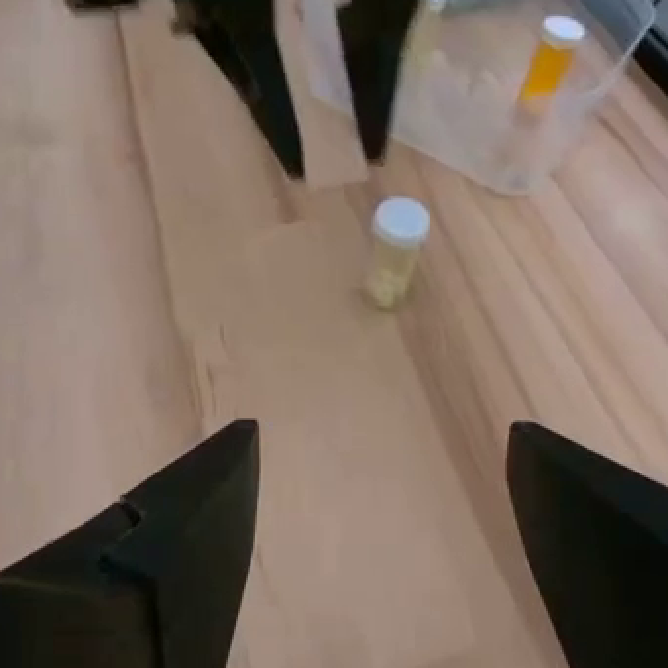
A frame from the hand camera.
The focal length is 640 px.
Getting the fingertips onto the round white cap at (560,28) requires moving 132 mm right, 98 mm up and 347 mm forward.
